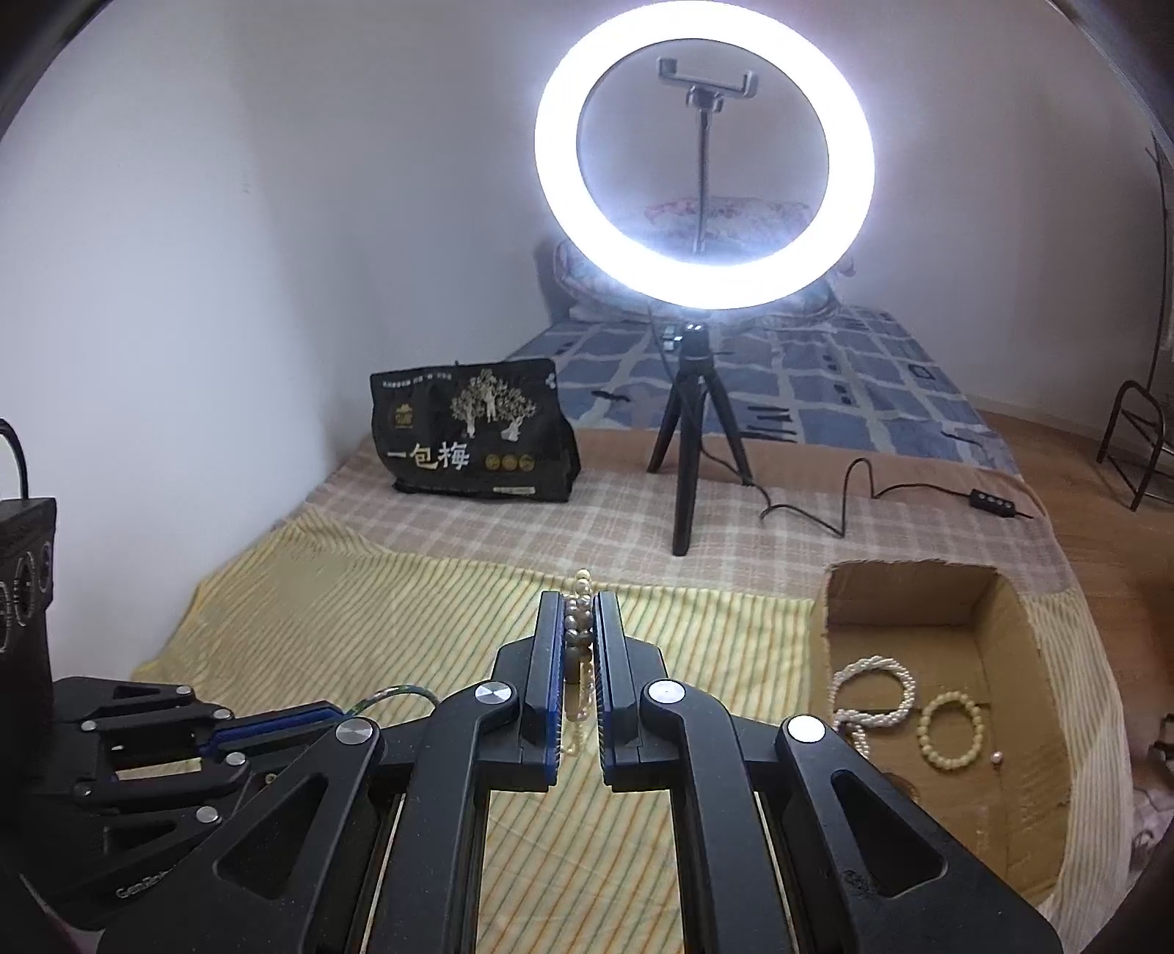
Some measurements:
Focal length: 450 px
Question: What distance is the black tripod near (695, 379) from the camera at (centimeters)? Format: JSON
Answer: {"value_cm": 37.5}

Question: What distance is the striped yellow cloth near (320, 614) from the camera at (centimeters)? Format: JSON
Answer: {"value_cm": 36.3}

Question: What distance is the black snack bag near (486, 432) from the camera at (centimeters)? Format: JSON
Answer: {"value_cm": 46.8}

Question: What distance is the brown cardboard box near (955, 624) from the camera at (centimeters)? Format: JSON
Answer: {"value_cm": 25.8}

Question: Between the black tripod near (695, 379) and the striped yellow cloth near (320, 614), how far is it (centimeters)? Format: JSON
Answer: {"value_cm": 40.4}

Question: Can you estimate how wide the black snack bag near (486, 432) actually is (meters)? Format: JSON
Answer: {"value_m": 0.143}

